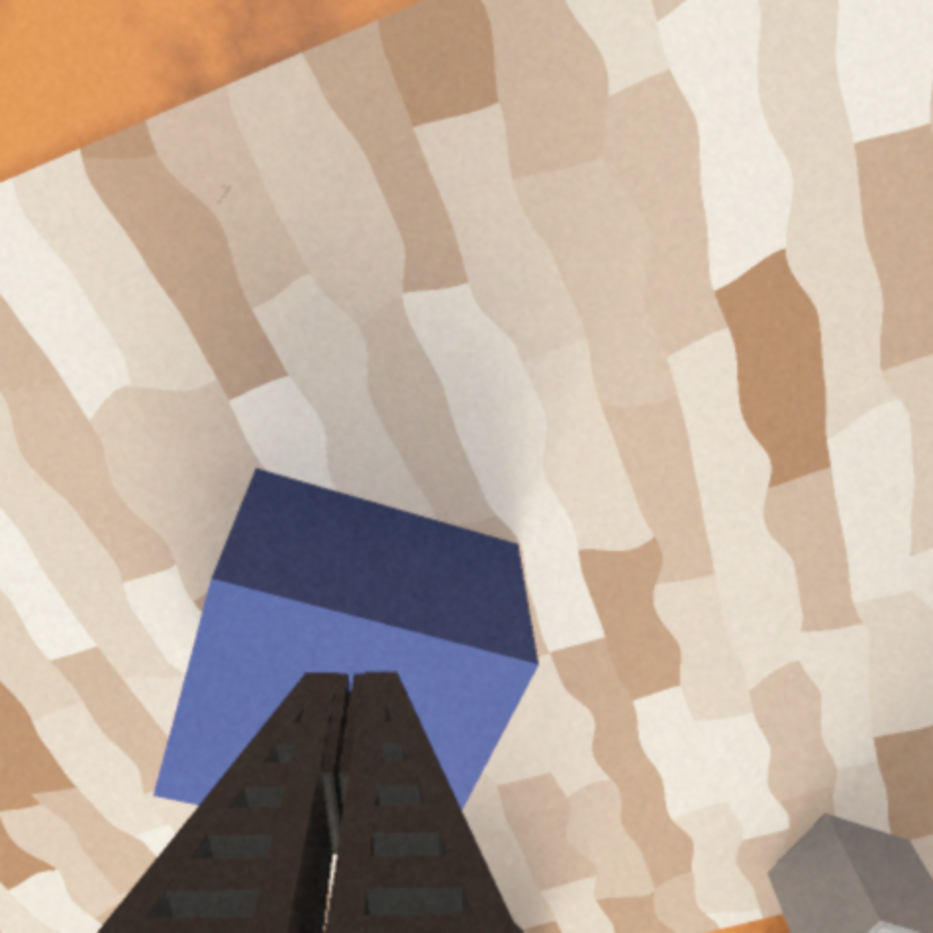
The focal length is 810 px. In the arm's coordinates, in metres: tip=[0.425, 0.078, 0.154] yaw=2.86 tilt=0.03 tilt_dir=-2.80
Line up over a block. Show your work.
Block: pixel (349, 616)
Where the gripper would land: (380, 485)
Gap right in the picture ≈ -0.003 m
Gap up in the picture ≈ -0.003 m
Picture right, in the arm's axes = (cos(yaw), sin(yaw)) = (cos(2.86), sin(2.86)) = (-0.961, 0.278)
Picture up, in the arm's axes = (-sin(yaw), cos(yaw)) = (-0.278, -0.961)
Move = gap right × picture right + gap up × picture up = -0.003 × (-0.961, 0.278) + (-0.003) × (-0.278, -0.961) = (0.004, 0.002) m
Goal = tip + move = (0.425, 0.078) + (0.004, 0.002) = (0.429, 0.080) m
Length of the move = √(0.004² + 0.002²) = 0.004 m
Lined up to begin with (within 0.02 m)? 0.004 < 0.02, so yes
